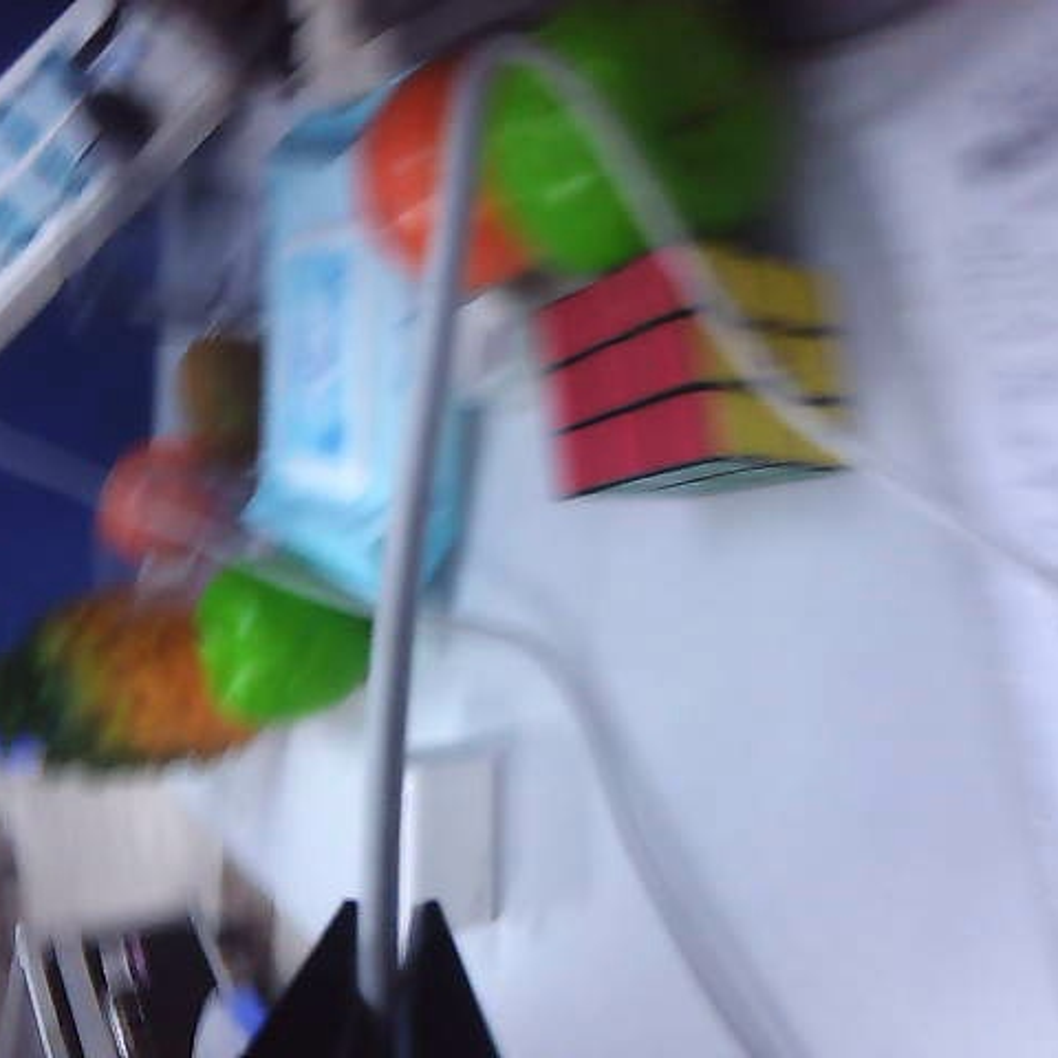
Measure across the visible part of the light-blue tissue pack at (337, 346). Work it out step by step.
Real size ≈ 19.2 cm
Edges: (322, 573), (353, 107)
Size in the image = √((353 − 322)² + (573 − 107)²) = 467 px
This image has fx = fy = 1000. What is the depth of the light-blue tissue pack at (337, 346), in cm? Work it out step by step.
Distance = focal length × real size / size in the image = 1000 × 19.2 / 467 = 41.1 cm
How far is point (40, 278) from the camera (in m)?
0.55
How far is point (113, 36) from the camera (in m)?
0.54
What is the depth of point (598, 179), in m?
0.26
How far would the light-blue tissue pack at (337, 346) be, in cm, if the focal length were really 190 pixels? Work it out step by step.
Distance = focal length × real size / size in the image = 190 × 19.2 / 467 = 7.8 cm
